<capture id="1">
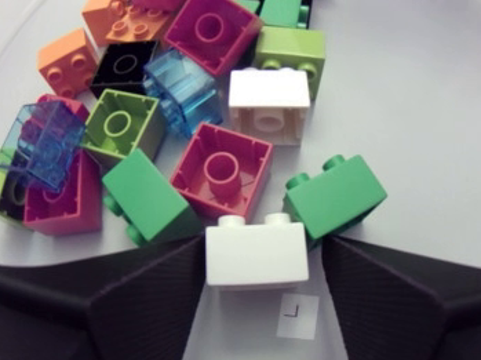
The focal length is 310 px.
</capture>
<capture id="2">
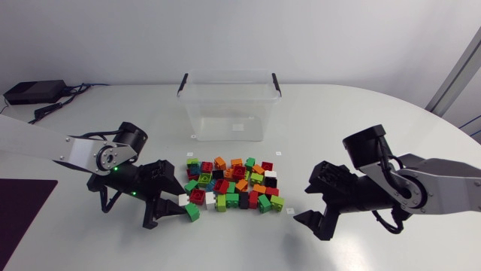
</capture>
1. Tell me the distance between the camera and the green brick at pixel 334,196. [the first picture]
Approx. 103 millimeters.
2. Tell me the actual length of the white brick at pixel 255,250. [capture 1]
Approx. 32 millimeters.
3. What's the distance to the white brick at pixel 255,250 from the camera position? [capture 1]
Approx. 95 millimeters.
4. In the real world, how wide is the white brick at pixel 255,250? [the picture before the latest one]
Approx. 20 millimeters.
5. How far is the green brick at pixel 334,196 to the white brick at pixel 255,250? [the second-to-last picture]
Approx. 32 millimeters.
